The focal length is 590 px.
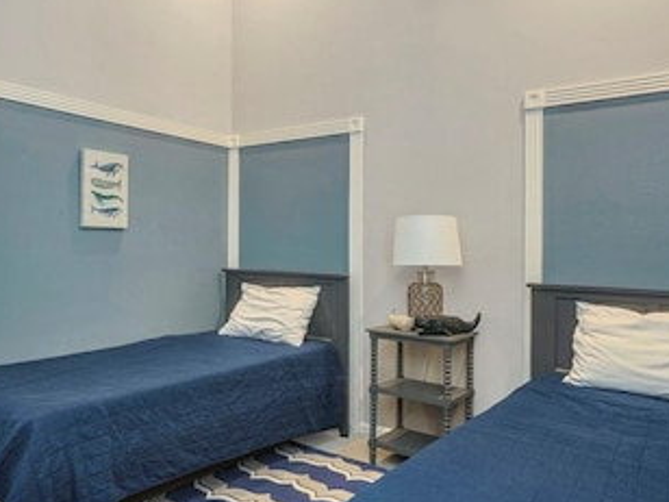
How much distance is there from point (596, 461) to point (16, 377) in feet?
7.62

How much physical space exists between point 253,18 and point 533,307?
276 centimetres

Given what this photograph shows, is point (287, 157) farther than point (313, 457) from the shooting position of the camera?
Yes

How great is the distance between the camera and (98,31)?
134 inches

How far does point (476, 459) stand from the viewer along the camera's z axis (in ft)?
5.76

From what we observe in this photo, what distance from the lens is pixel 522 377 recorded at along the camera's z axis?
325 centimetres

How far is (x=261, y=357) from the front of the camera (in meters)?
3.14

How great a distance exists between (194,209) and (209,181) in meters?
0.26

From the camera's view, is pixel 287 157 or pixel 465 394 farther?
pixel 287 157

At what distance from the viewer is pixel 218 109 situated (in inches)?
165

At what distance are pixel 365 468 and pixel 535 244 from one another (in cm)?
150

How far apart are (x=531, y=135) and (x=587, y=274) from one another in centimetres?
78

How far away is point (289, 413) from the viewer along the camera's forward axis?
3.14m

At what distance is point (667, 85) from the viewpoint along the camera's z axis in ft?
9.69

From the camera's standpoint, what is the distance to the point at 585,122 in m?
3.15

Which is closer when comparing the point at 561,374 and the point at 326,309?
the point at 561,374

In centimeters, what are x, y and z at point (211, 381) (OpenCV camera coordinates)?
(-58, 61, 269)

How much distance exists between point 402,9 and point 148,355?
256 cm

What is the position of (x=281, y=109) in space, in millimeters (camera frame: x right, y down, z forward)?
(-390, -980, 4087)

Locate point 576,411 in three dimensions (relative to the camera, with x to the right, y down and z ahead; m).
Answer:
(0.90, 0.61, 2.31)

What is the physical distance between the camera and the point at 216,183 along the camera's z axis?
4156 mm
